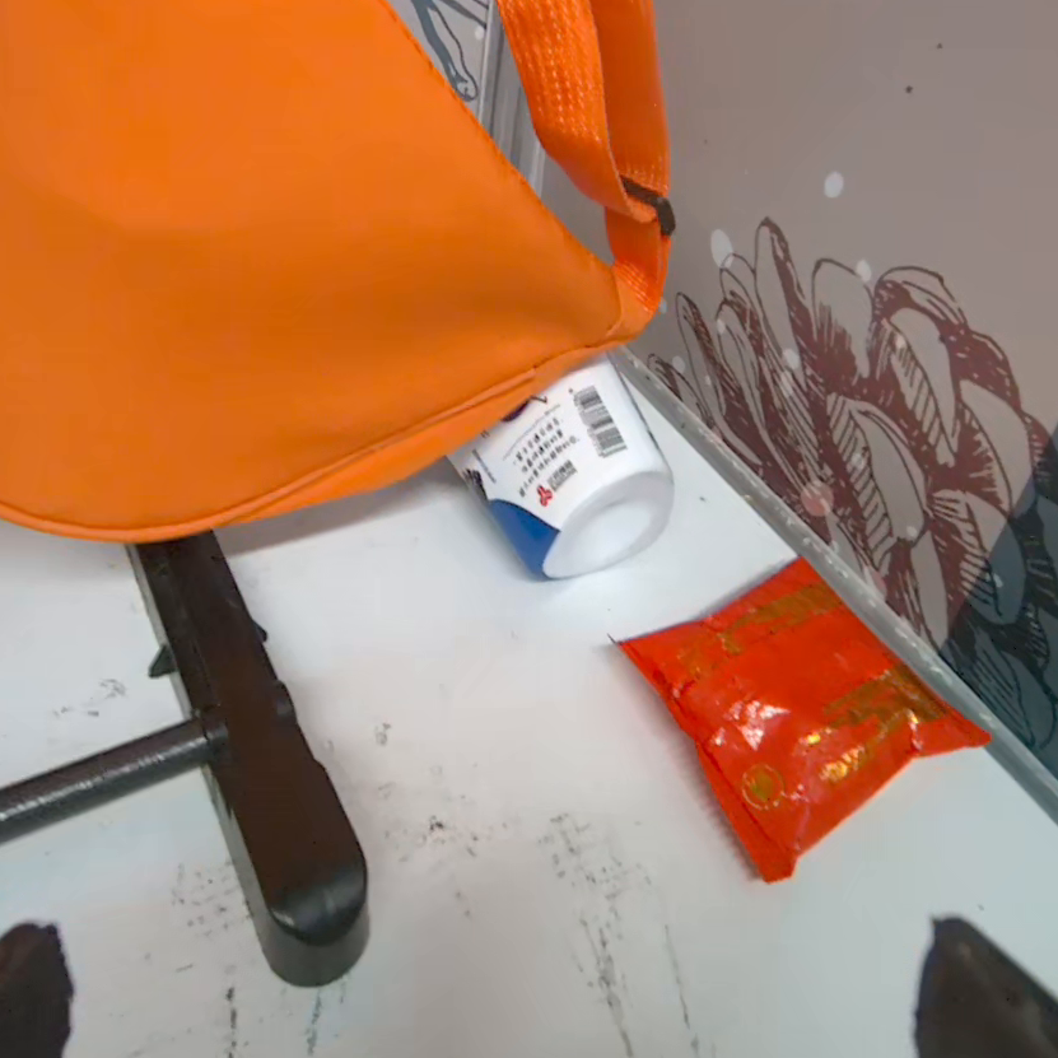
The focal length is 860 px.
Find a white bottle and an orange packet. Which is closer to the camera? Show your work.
White bottle: pixel (567, 471), depth ≈ 30.0 cm
Orange packet: pixel (805, 716), depth ≈ 27.1 cm
Compare the depths: 27.1 < 30.0
Answer: orange packet
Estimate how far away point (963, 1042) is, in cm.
8.6
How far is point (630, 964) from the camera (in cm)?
23.1
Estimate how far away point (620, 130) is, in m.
0.257
